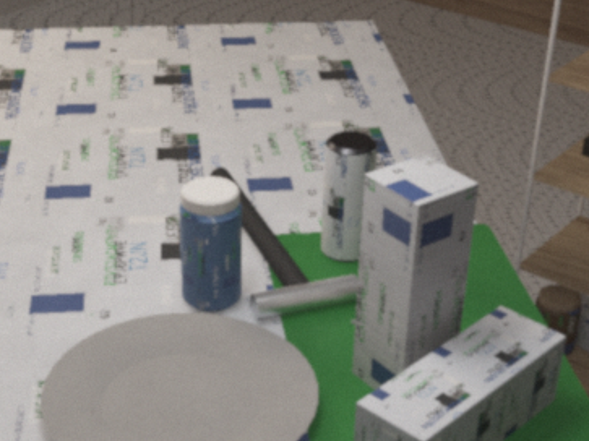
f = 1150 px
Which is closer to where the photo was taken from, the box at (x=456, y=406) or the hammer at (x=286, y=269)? The box
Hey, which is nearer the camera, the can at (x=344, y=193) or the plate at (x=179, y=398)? The plate
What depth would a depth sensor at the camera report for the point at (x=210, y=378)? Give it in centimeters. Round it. Approximately 104 cm
